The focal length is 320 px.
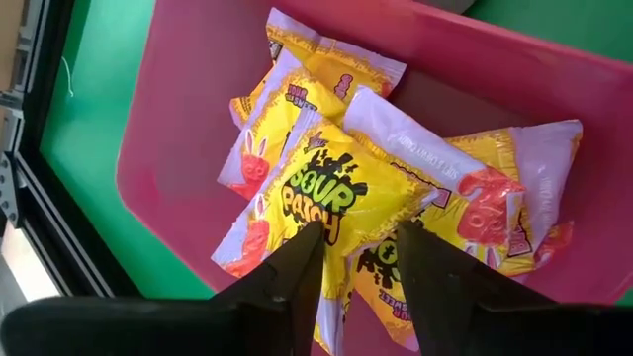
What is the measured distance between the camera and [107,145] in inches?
11.11

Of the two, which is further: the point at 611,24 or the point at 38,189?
the point at 38,189

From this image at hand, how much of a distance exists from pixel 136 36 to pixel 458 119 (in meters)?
0.247

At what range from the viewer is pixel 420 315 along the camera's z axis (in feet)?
0.271

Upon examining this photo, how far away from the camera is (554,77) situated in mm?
87

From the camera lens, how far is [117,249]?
289 millimetres

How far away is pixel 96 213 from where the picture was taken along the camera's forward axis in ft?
0.987

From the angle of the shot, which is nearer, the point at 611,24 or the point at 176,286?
the point at 611,24

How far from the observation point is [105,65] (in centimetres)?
27.3

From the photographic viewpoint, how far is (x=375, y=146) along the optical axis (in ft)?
0.376

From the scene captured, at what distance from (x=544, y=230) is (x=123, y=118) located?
29.7cm

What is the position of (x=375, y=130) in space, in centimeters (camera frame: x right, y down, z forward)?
(2.0, -1.8, 11.5)

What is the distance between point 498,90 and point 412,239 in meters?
0.070

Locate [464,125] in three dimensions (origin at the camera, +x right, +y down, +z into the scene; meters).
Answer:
(0.064, -0.025, 0.140)

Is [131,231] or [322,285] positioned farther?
[131,231]

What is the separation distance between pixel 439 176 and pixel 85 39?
0.331 m

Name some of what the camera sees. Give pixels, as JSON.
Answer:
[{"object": "maroon tray", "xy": [178, 118]}]

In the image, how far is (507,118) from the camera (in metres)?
0.131
